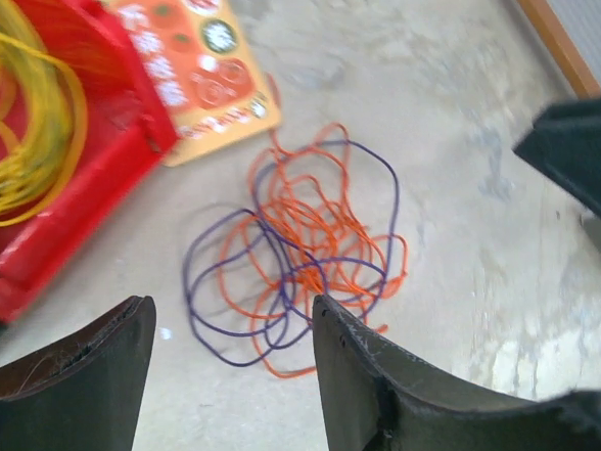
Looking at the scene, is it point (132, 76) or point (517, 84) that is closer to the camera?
point (132, 76)

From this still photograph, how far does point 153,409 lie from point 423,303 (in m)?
0.192

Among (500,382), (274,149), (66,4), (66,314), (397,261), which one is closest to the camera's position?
(66,4)

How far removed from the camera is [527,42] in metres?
0.391

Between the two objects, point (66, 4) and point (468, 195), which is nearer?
point (66, 4)

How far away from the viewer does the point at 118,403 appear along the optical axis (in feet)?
0.338

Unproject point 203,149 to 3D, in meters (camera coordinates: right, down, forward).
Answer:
(-0.055, -0.043, 0.247)

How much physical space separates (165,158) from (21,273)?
9.5 centimetres

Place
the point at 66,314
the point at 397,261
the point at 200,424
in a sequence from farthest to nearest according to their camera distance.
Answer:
the point at 397,261, the point at 200,424, the point at 66,314

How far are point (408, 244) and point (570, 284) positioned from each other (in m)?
0.164

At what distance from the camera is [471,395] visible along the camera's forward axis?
70 millimetres

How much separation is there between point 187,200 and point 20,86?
0.335 feet

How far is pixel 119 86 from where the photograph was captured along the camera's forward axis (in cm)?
19.7

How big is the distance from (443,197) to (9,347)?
11.52 inches

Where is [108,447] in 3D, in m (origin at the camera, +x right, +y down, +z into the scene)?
(-0.044, 0.052, 0.097)

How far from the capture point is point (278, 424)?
26.2 centimetres

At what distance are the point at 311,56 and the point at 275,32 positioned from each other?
0.029m

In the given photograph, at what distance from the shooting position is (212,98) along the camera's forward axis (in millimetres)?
252

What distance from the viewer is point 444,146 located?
34.0 centimetres

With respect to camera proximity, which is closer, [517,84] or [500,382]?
[500,382]

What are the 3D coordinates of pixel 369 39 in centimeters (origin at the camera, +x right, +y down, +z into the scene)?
(4.8, -13.2, 32.0)

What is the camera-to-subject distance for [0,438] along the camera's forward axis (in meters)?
0.053

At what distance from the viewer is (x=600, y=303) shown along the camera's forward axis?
15.56 inches
